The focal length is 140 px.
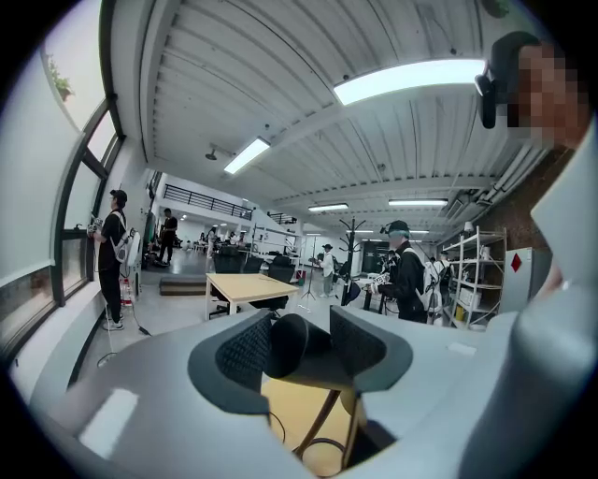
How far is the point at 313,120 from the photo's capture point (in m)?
1.36

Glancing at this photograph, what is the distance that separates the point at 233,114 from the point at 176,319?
3.03 meters

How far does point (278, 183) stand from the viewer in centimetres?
347.9

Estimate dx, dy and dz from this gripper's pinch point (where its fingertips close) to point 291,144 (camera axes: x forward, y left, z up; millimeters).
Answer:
(1893, 125, 1560)

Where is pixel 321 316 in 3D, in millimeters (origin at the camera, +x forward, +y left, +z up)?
(2677, -484, -1604)

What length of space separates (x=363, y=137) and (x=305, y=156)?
1.03 metres

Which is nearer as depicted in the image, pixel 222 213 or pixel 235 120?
pixel 235 120

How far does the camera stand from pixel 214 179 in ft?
11.09

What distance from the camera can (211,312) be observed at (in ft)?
6.74

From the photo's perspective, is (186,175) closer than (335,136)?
No

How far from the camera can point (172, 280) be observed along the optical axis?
248.3cm

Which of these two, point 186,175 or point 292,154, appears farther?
point 186,175

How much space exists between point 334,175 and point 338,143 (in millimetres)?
930

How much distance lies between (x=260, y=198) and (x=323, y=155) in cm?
287.1

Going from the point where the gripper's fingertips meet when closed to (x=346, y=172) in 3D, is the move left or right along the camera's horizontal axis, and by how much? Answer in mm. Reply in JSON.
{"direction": "right", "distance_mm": 935}

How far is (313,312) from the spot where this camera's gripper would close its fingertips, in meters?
3.12

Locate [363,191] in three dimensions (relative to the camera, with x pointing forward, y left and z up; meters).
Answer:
(2.826, -1.403, 1.037)

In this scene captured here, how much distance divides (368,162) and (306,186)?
5.578 feet

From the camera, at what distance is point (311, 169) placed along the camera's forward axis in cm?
268.2

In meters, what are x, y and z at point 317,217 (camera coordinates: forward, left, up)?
(5.015, -0.677, 0.775)

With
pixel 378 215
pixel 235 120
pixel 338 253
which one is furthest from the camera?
pixel 338 253

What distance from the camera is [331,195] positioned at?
3.36 meters

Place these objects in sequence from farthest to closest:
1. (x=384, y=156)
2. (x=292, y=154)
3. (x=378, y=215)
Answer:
(x=378, y=215) > (x=292, y=154) > (x=384, y=156)

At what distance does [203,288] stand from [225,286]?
1946 millimetres

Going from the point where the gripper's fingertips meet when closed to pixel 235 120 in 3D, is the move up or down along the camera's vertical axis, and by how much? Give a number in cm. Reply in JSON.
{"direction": "up", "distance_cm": 168.1}

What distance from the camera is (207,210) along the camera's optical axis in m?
5.45

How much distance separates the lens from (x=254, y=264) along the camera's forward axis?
3384 mm
